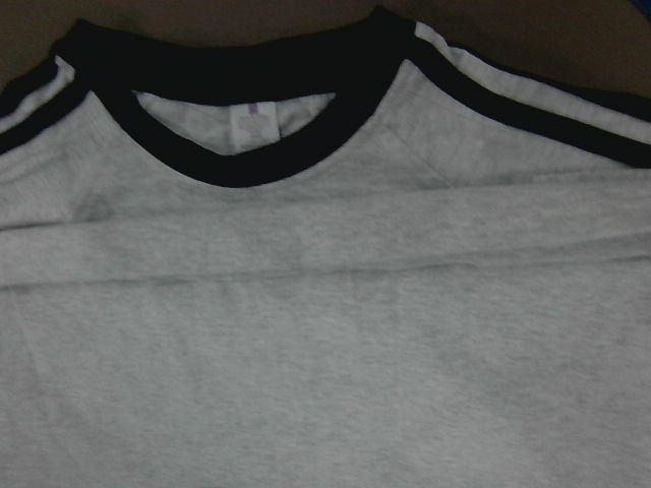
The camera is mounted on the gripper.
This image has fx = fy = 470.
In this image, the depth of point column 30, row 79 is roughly 27.2 centimetres.
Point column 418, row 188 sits 25.5 centimetres from the camera.
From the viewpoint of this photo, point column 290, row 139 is 25.9 centimetres away.
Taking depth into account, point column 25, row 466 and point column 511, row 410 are 36.0 centimetres apart.
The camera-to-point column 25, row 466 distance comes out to 36.2 centimetres.
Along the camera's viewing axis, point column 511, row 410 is 28.2 centimetres out.
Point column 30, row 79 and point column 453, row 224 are 25.6 centimetres apart.
